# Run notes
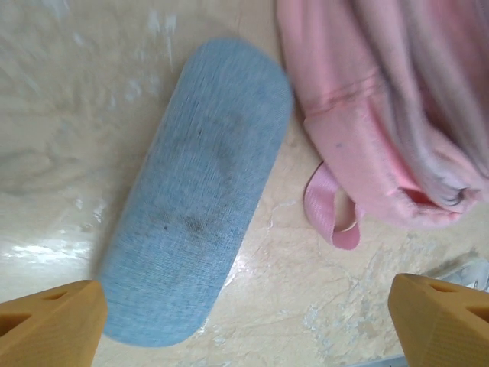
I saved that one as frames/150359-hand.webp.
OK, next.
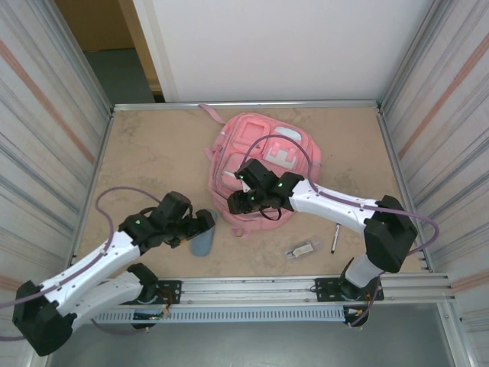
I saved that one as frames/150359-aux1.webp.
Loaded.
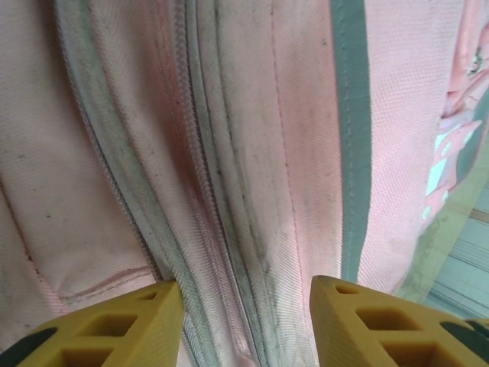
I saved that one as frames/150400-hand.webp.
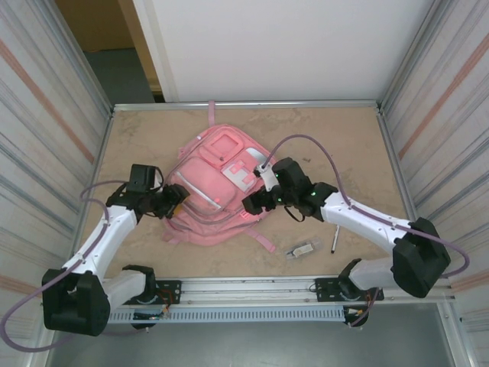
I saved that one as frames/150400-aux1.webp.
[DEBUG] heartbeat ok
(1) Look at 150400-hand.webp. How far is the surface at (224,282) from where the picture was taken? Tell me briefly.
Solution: Roughly 10.0 cm.
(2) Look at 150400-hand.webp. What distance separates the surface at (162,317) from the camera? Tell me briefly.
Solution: Close to 7.4 cm.
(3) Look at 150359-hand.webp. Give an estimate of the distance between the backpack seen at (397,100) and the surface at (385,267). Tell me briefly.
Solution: 18.2 cm or so.
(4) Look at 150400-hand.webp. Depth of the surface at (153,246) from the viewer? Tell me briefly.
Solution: 8.6 cm, roughly.
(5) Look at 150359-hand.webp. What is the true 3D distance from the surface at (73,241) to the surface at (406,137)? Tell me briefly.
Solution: Roughly 18.0 cm.
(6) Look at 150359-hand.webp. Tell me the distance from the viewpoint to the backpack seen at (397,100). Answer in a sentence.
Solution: It's roughly 15.4 cm from the lens.
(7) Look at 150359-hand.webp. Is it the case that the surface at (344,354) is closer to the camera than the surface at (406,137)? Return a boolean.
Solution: false
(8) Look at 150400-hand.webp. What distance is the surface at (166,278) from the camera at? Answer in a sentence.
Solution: The camera is 9.0 cm from the surface at (166,278).
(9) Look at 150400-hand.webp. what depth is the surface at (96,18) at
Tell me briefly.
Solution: Roughly 6.5 cm.
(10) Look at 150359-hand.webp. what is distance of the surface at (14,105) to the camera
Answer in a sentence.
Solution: It's about 12.6 cm away.
